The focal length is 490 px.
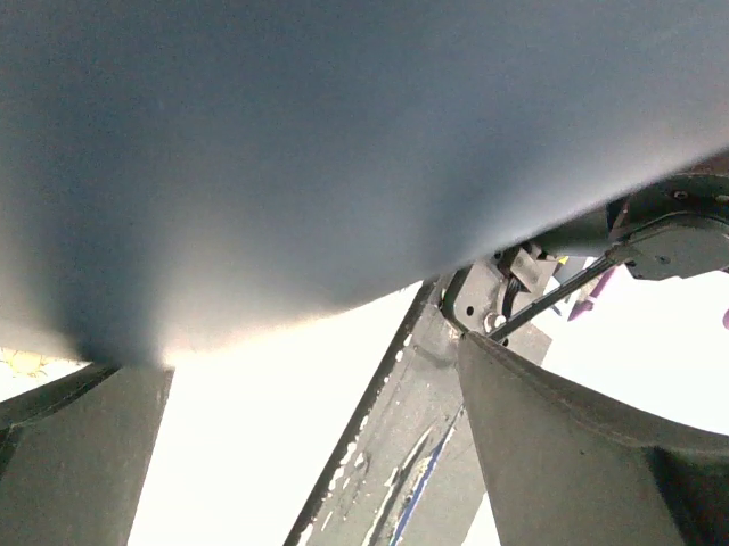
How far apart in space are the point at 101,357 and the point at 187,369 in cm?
11.2

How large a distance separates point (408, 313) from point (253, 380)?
98mm

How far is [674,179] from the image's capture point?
21.5 centimetres

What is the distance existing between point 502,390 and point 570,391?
1.9 cm

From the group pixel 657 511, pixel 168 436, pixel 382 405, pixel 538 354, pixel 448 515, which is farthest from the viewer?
pixel 538 354

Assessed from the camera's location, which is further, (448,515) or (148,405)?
(448,515)

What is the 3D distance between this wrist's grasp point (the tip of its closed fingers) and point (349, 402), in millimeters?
124

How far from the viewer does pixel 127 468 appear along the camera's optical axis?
0.108m

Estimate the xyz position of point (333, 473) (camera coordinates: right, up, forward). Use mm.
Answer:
(-17, -107, 259)

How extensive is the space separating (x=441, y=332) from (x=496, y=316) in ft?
0.132

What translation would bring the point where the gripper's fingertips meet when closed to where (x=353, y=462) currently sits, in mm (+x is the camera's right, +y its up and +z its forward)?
(8, -83, 118)

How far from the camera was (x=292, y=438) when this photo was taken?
24.3cm

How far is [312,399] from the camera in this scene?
0.248 meters

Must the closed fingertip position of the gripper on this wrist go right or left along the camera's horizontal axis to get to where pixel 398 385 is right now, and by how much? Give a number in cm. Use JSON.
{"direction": "right", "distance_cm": 3.3}

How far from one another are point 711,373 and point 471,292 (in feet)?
1.233

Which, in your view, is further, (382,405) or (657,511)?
(382,405)

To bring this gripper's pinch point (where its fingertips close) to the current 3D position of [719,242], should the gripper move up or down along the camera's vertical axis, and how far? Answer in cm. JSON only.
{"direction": "up", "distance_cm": 3.3}

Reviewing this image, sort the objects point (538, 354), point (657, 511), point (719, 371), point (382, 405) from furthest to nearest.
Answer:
point (719, 371) → point (538, 354) → point (382, 405) → point (657, 511)

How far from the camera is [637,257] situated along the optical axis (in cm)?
24.6

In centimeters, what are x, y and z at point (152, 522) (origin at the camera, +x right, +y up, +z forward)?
(-9.3, -10.9, 20.4)

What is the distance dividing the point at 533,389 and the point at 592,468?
2.3 centimetres

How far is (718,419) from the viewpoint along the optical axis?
0.541 m

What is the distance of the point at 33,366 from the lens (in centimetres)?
17.4

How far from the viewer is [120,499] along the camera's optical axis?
103mm

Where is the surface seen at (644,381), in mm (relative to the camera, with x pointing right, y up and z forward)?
(241, -94, 441)

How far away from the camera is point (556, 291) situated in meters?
0.277

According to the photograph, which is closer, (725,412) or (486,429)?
(486,429)
